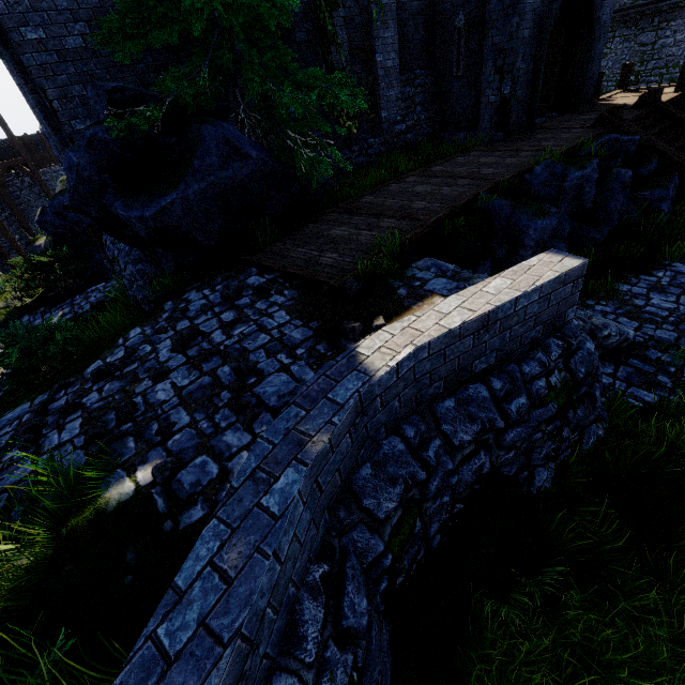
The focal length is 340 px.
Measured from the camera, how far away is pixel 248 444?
10.5ft

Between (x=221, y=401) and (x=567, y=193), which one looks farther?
(x=567, y=193)

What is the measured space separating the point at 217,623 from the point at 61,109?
9.88 meters

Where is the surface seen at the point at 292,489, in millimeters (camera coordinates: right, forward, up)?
(-302, 2078, -893)

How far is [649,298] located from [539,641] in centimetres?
693

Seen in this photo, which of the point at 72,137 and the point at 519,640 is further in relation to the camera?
the point at 72,137

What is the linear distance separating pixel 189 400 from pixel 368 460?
2164 millimetres

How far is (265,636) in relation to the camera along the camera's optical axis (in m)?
1.79

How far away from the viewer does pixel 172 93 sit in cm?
535

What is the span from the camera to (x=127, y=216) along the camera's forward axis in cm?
553

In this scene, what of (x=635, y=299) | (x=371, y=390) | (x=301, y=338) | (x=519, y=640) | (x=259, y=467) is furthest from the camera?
(x=635, y=299)

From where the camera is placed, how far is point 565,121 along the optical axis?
12.4 metres

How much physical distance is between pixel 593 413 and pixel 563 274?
1882 millimetres

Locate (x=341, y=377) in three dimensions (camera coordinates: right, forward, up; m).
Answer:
(0.00, 2.80, -0.28)

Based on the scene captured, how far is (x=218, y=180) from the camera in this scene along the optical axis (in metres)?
5.91

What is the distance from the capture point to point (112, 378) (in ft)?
15.0

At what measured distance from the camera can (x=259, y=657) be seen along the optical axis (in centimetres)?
174

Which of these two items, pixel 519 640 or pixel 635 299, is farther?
pixel 635 299

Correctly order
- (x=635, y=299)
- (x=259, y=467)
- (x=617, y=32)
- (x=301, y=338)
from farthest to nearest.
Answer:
(x=617, y=32) → (x=635, y=299) → (x=301, y=338) → (x=259, y=467)

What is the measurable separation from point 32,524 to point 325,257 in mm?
5133

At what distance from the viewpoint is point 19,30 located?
645 centimetres

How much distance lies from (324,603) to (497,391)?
2464 millimetres

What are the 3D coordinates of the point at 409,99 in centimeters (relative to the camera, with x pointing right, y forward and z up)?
(237, 1214, 863)
